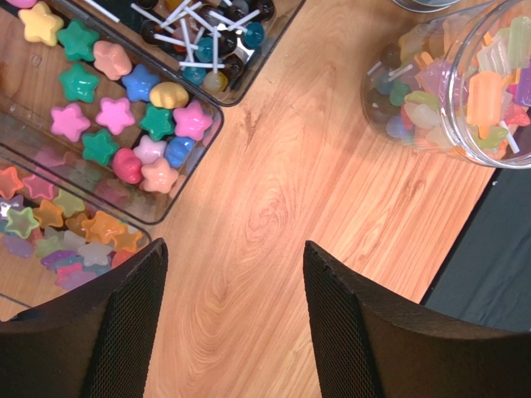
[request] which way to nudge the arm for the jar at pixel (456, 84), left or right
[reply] That's right.
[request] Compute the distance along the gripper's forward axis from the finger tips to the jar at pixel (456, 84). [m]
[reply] It's 0.082 m.
